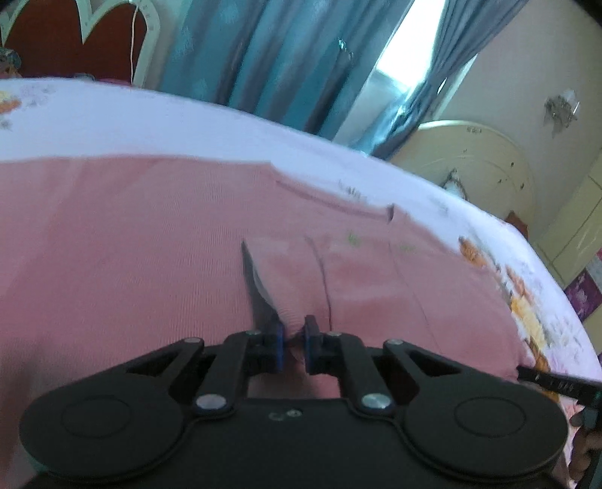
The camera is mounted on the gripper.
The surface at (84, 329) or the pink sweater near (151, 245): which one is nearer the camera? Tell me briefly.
The surface at (84, 329), I think.
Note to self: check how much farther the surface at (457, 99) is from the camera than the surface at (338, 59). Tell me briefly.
Estimated 21.8 cm.
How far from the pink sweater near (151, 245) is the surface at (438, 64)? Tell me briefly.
Just about 138.9 cm.
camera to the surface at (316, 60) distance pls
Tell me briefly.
Depth: 95.5 cm.
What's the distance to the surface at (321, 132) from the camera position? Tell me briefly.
Close to 115.8 cm.
